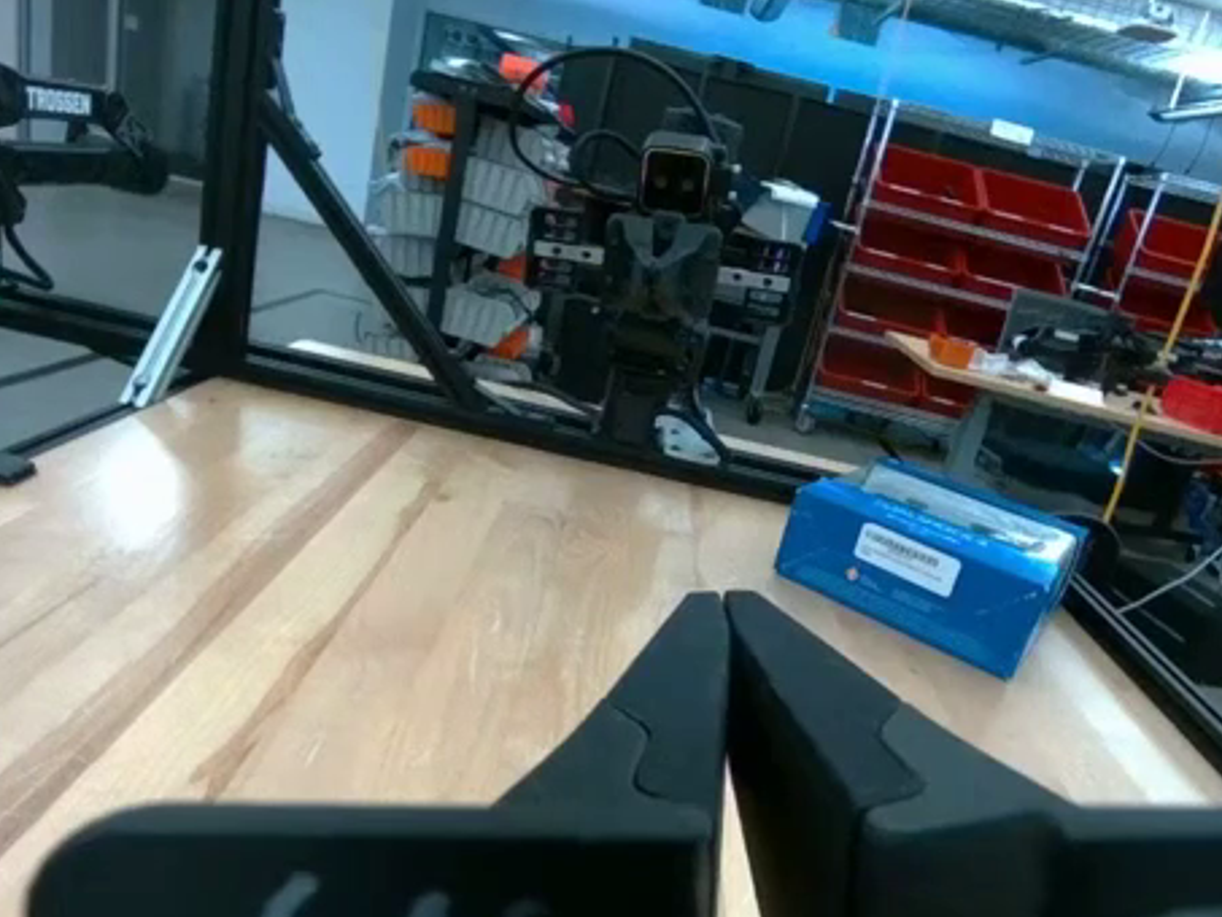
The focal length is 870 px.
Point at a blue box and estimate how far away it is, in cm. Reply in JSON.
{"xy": [918, 548], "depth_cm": 54.5}
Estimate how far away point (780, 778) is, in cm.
7.6
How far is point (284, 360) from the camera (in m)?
0.760
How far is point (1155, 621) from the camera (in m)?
2.649
